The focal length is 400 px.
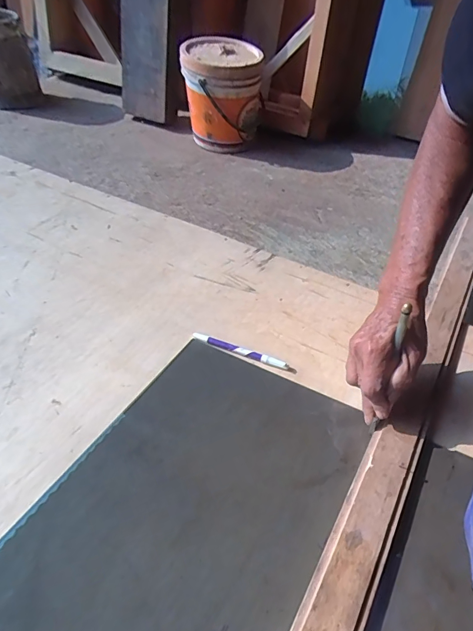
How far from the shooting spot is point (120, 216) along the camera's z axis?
0.818 metres

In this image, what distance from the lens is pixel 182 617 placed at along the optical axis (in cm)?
32.3

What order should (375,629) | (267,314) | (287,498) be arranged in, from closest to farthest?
(375,629)
(287,498)
(267,314)

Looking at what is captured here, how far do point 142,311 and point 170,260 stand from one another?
13.2 cm

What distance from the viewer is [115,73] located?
1483mm

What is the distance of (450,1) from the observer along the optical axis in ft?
3.708

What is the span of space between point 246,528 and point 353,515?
4.33 inches

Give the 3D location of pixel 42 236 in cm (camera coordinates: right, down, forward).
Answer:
(-32.2, -12.3, 76.4)

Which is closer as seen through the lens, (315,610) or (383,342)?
(315,610)

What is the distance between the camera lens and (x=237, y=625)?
315mm

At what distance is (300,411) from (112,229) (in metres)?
0.502

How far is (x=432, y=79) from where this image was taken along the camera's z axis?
117.6cm

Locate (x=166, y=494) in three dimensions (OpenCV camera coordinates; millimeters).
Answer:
(-72, 193, 409)

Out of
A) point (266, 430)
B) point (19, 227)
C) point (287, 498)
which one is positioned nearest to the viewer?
point (287, 498)

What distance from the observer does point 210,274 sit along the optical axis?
0.684m

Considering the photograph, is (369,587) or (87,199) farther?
(87,199)

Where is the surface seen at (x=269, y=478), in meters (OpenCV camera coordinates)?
(0.038, 0.183, 0.415)

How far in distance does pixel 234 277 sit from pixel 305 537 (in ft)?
1.403

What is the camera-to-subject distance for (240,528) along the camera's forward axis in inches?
14.75

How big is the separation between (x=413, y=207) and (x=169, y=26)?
105.3cm

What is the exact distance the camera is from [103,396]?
1.676ft

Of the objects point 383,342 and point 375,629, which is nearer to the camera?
point 375,629

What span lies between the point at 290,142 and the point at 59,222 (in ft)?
2.229
